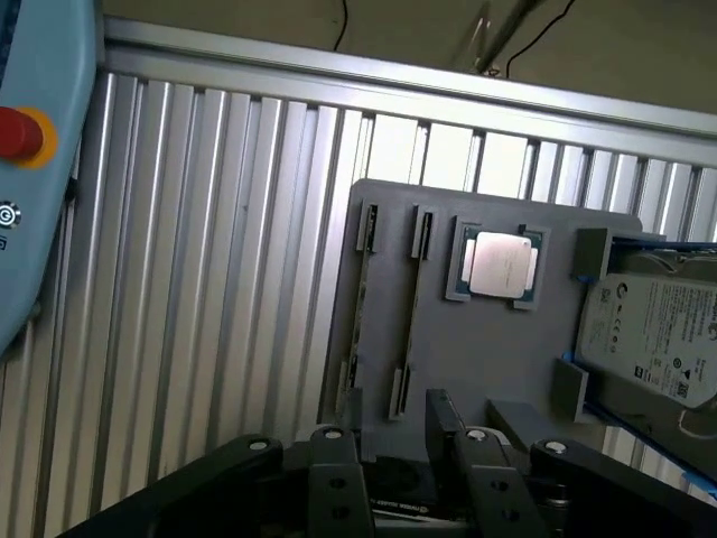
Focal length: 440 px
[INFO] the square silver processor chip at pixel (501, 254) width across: 4 cm
